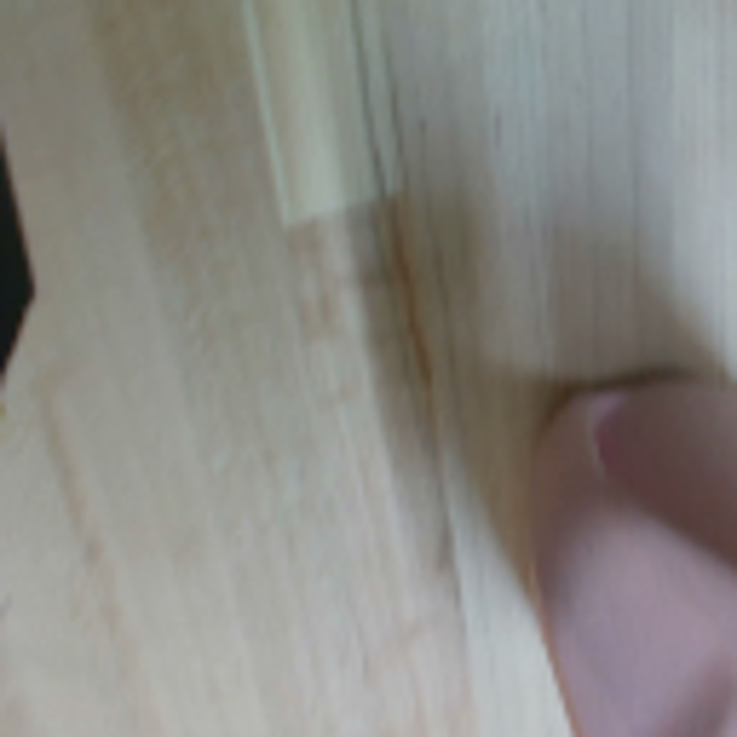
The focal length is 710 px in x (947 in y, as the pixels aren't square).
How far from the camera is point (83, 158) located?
17.0cm

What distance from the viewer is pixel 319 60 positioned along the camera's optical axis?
16.5cm

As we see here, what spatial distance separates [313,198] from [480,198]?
4.1 centimetres

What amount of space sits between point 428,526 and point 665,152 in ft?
0.321

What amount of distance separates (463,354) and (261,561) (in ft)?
0.245

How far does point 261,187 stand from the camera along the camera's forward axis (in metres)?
0.174

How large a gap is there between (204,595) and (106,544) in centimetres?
3.0

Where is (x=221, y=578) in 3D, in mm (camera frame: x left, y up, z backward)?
(43, -47, -210)

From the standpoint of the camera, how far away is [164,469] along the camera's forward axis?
0.196 meters

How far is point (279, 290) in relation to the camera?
18.2cm

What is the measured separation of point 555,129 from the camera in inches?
6.80

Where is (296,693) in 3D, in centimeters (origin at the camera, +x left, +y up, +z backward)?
(2.3, -7.8, -22.6)

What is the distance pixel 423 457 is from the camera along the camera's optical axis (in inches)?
7.86

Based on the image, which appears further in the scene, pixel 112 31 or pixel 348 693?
pixel 348 693

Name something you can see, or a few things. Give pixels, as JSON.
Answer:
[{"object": "pink cup", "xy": [647, 549]}]

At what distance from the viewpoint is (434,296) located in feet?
0.605

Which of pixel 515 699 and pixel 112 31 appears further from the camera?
pixel 515 699
